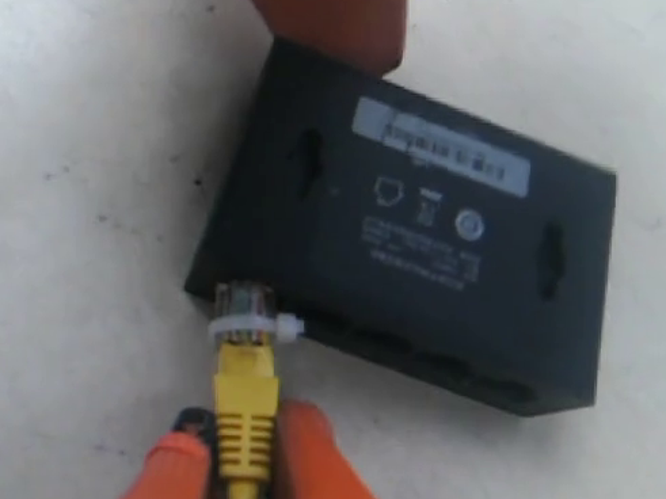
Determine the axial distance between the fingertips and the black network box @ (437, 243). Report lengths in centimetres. 2.1 centimetres.
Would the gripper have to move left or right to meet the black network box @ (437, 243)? Right.
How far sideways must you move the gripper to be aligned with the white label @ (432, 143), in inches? Right: 1.5 inches.
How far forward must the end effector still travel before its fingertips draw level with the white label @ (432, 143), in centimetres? 3.4 centimetres.
